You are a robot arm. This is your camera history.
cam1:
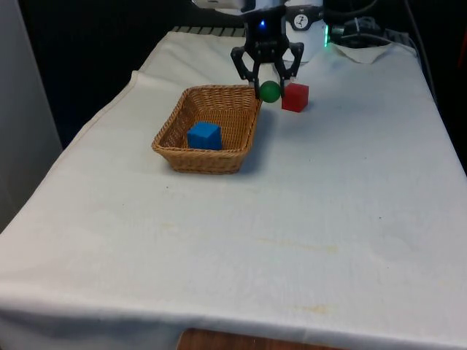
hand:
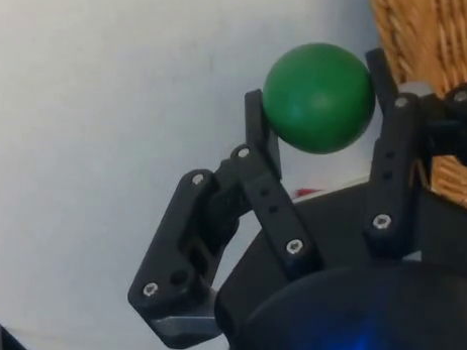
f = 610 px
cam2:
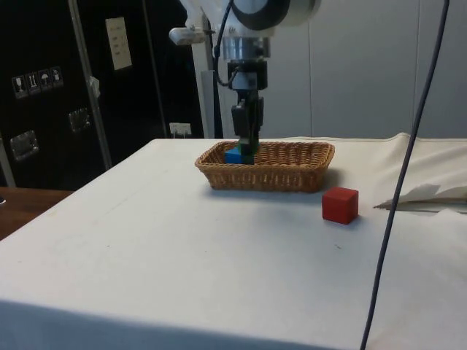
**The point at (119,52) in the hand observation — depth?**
It's 38.0 cm away.

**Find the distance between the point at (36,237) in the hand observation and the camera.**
Estimated at 50.3 cm.

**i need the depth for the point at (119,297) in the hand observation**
Around 54.7 cm.

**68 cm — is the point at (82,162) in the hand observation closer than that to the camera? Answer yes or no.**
yes

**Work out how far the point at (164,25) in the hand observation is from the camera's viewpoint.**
Its depth is about 36.5 cm.

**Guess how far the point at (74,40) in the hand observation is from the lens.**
I'd estimate 37.8 cm.

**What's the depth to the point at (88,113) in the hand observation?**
The camera is 41.4 cm from the point at (88,113) in the hand observation.

